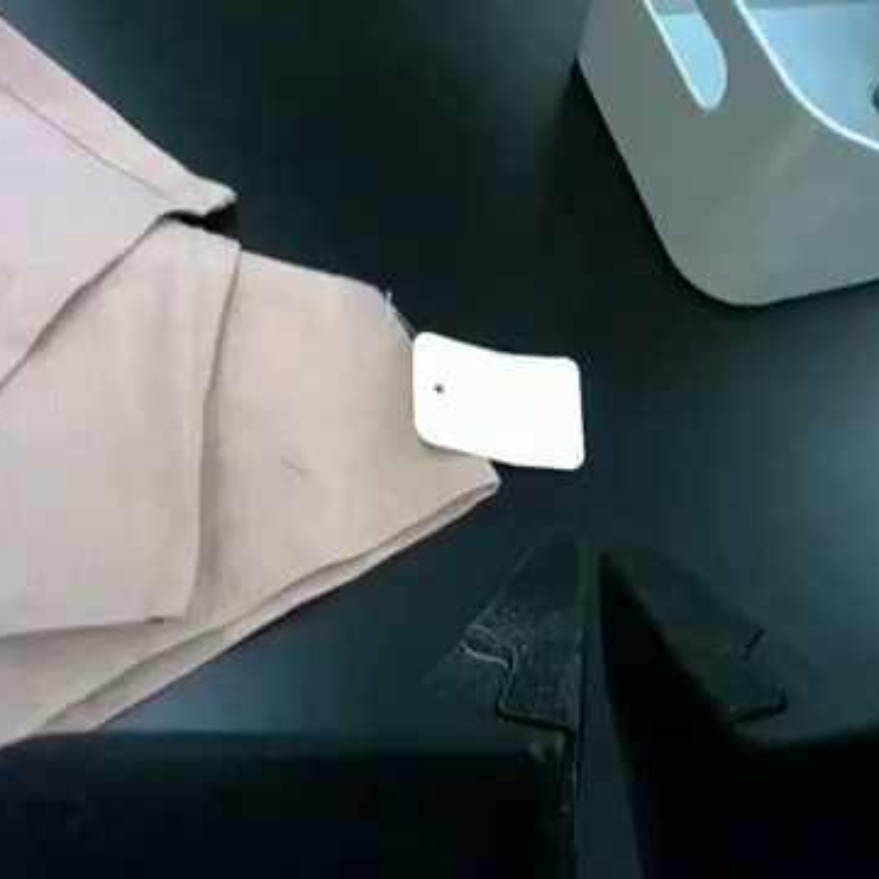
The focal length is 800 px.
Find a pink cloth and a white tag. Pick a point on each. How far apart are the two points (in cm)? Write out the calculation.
Pink cloth: pixel (86, 440), depth ≈ 18.2 cm
White tag: pixel (499, 401), depth ≈ 21.9 cm
Difference across the image ≈ 9.4 cm
Depth difference = 21.9 - 18.2 = 3.7 cm
Straight-line distance = sqrt(difference across the image^2 + depth difference^2) = sqrt(9.4^2 + 3.7^2) = 10.1 cm
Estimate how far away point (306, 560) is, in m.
0.189
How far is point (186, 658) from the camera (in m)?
0.177
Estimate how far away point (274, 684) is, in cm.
18.2
